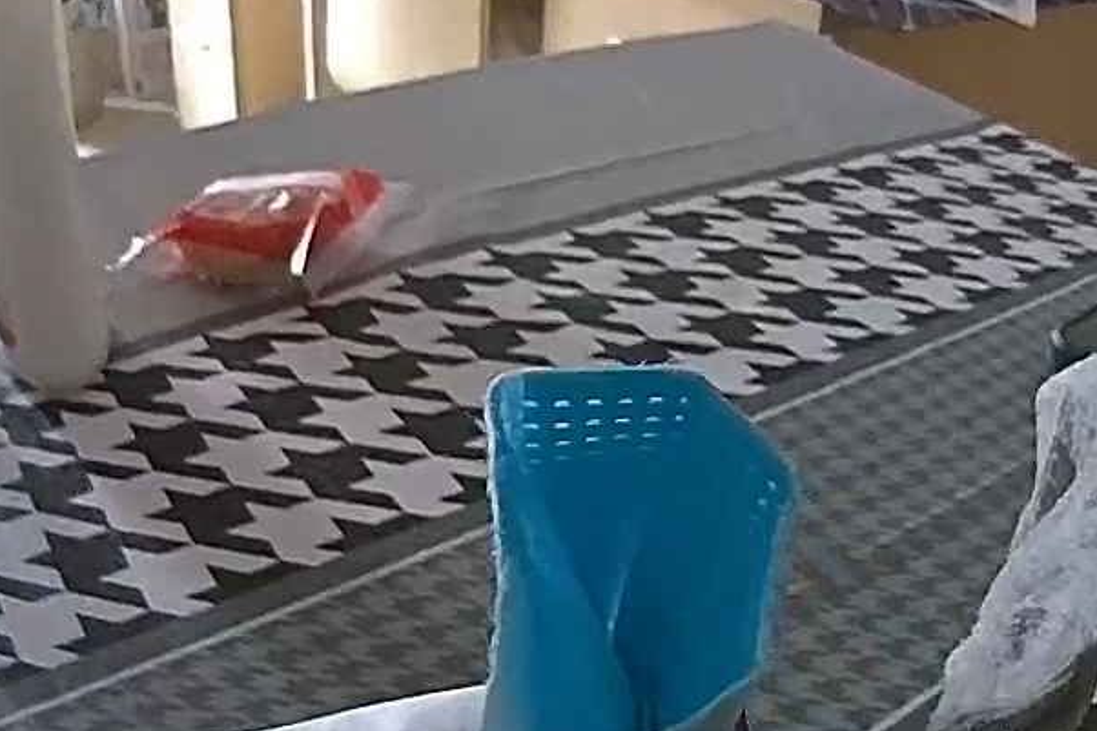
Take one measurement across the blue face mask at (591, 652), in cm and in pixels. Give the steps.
Physical span ≈ 2.3 cm
Edges: (492, 647), (757, 662)
Span in pixels = √((757 - 492)² + (662 - 647)²) = 265 px
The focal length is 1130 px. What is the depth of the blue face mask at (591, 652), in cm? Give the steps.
Distance from the camera = focal length × physical span / span in pixels = 1130 × 2.3 / 265 = 9.8 cm
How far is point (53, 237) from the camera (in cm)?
28.9
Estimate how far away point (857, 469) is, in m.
0.322
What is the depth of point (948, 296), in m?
0.410
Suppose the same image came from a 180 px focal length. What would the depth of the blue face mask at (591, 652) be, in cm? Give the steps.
Distance from the camera = focal length × physical span / span in pixels = 180 × 2.3 / 265 = 1.6 cm
